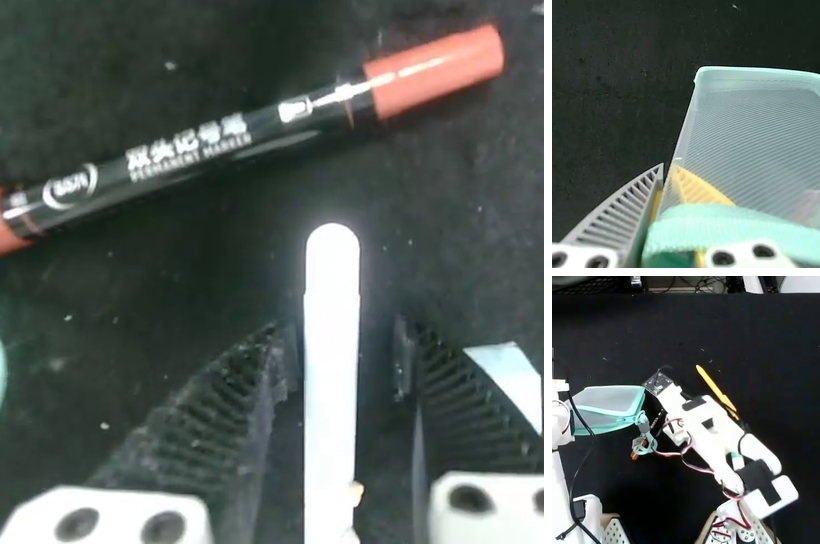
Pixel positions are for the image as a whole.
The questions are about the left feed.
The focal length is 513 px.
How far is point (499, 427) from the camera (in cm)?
9.2
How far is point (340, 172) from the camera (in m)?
0.11
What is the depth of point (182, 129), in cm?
10.8
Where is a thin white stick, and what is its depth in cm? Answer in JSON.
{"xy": [331, 295], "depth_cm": 11.5}
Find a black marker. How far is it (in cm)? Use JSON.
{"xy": [261, 131], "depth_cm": 10.0}
